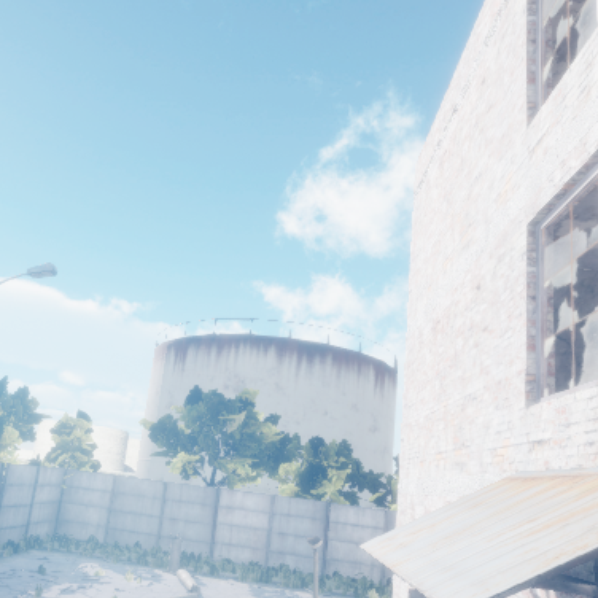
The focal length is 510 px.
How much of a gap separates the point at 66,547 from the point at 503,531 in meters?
24.4

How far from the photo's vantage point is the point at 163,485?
25.5 metres

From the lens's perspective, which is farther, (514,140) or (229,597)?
(229,597)

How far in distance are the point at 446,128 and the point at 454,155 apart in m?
1.17

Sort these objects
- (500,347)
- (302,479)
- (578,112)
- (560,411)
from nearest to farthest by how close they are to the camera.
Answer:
(560,411) < (578,112) < (500,347) < (302,479)

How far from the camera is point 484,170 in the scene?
28.2 feet

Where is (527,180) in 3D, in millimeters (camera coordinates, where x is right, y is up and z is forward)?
(2656, 1325, 6928)

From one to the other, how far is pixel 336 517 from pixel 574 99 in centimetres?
2345

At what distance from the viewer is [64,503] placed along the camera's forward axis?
82.0 feet

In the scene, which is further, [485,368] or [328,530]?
[328,530]

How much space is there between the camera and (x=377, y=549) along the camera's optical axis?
15.9ft

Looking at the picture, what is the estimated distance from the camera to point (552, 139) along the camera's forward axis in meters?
6.42

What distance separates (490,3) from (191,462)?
25.9 metres

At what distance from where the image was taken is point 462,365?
825 cm

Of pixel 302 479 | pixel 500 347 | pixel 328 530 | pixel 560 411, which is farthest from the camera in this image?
pixel 302 479

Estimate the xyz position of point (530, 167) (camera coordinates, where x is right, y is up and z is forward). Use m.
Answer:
(2.67, 1.46, 6.90)

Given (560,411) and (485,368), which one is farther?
(485,368)

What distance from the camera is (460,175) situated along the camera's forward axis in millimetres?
9859

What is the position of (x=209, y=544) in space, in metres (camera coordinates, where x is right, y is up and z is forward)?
(-4.70, -12.94, 24.63)

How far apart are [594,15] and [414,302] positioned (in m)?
5.53

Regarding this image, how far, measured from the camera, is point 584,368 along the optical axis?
9.56 meters

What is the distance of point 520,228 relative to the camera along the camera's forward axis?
688 centimetres

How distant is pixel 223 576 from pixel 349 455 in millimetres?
14114
